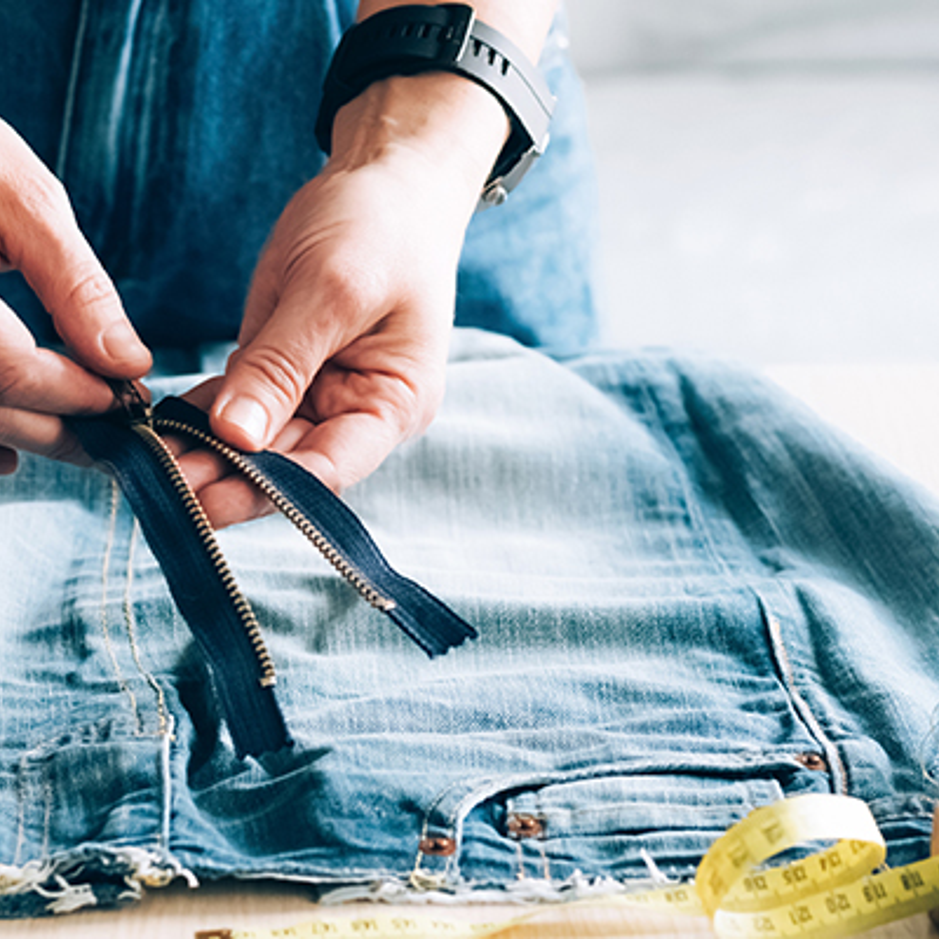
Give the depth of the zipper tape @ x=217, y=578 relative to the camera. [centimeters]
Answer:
Roughly 60.8 cm.
